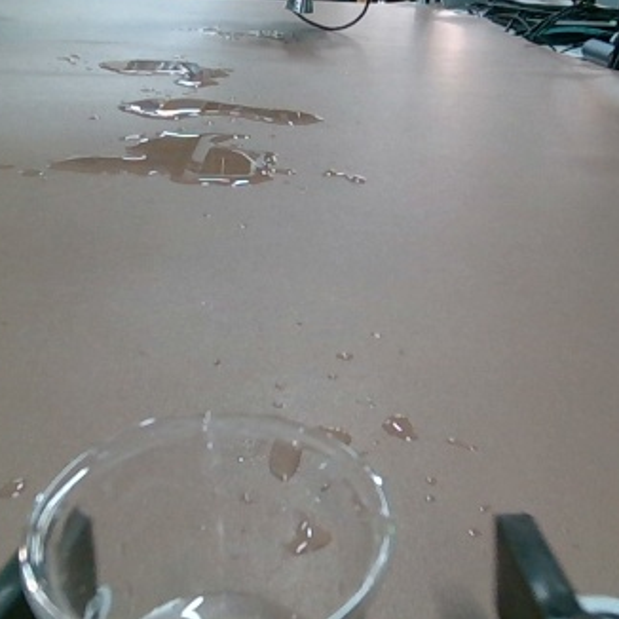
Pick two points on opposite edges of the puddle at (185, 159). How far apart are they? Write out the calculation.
True size ≈ 12.8 cm
Edge pixels: (71, 159), (274, 159)
Size in pixels = 274 − 71 = 203 px
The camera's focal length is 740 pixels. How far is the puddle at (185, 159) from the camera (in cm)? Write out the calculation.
Distance from the camera = focal length × true size / size in pixels = 740 × 12.8 / 203 = 46.7 cm
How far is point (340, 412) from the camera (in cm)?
23.2
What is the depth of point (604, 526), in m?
0.19
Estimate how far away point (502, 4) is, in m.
1.51
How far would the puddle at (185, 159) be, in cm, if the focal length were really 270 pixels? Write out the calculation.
Distance from the camera = focal length × true size / size in pixels = 270 × 12.8 / 203 = 17.0 cm
